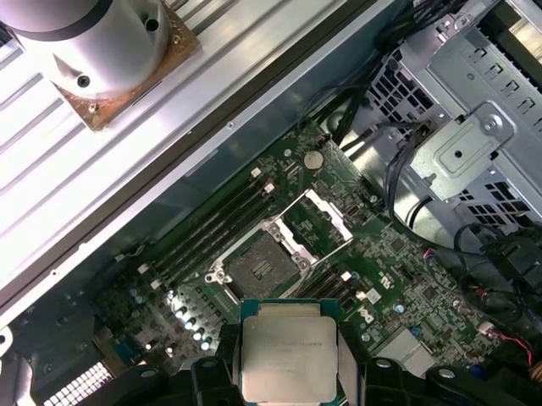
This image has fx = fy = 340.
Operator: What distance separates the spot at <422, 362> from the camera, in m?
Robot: 0.328
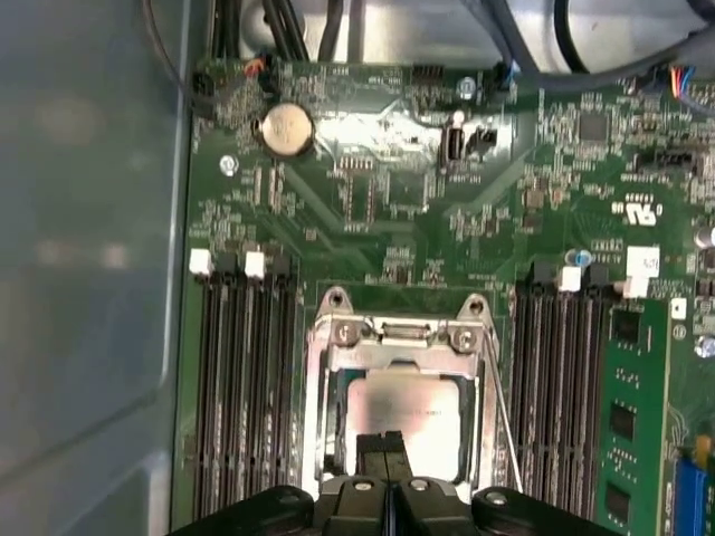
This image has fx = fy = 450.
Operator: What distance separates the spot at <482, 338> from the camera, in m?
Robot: 0.172
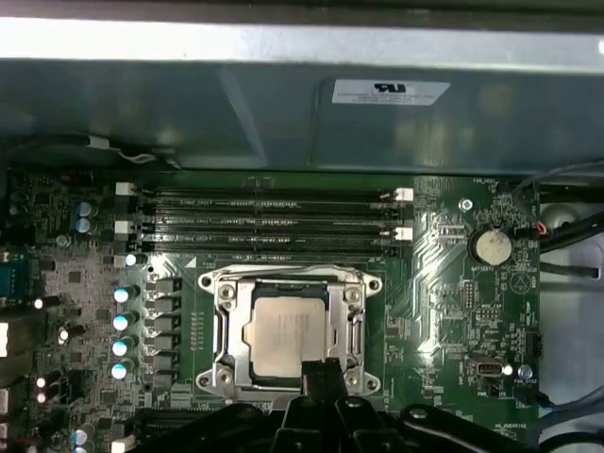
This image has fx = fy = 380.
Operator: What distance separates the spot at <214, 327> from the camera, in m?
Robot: 0.205
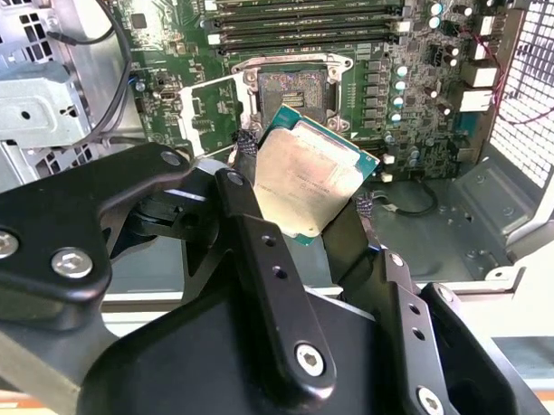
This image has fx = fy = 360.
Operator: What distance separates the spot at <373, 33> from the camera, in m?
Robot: 0.288
